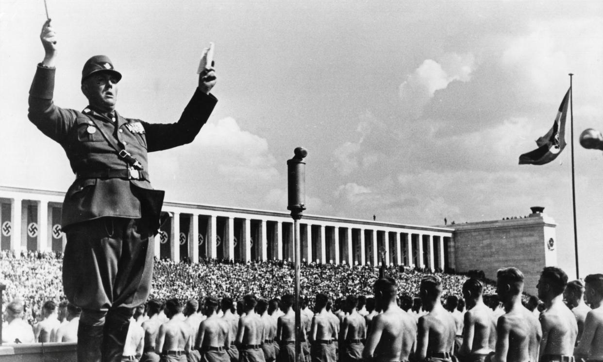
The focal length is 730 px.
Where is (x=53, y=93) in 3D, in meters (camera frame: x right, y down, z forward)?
(-1.31, -0.46, 3.82)

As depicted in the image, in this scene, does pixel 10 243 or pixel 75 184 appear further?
pixel 10 243

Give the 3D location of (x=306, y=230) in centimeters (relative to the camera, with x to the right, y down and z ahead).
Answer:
(53, 518, 7594)

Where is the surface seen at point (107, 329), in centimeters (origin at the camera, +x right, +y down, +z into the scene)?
(-102, 78, 383)

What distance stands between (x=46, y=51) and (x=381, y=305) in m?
5.73

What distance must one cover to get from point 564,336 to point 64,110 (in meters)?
5.34

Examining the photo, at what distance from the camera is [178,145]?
4.52m

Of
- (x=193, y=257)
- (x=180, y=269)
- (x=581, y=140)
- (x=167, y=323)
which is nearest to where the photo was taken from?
(x=581, y=140)

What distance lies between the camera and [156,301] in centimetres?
1438

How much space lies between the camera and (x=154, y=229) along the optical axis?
4000mm

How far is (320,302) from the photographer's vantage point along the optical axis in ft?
57.1

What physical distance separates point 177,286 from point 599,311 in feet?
125

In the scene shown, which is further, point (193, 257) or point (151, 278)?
point (193, 257)

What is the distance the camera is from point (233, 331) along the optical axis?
55.5ft

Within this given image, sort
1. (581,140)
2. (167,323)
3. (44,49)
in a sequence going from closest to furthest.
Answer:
(581,140)
(44,49)
(167,323)

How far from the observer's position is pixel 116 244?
12.6ft

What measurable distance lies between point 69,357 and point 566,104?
2809cm

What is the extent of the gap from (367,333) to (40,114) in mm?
14789

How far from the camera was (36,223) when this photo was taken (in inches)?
2250

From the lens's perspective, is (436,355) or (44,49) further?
(436,355)

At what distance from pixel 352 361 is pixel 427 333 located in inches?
323

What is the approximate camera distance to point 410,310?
66.7 feet

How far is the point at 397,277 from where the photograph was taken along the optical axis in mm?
63844
